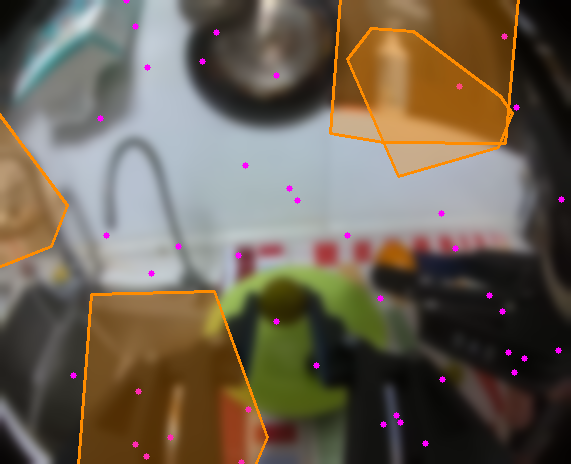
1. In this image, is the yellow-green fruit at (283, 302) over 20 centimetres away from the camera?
no
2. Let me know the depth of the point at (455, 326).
5.9 centimetres
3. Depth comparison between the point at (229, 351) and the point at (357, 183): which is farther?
the point at (357, 183)
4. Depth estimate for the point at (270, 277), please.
31.9 centimetres
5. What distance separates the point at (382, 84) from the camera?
26.1 centimetres
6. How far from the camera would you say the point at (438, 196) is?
35.8 centimetres
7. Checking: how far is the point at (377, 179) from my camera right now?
33.7 centimetres
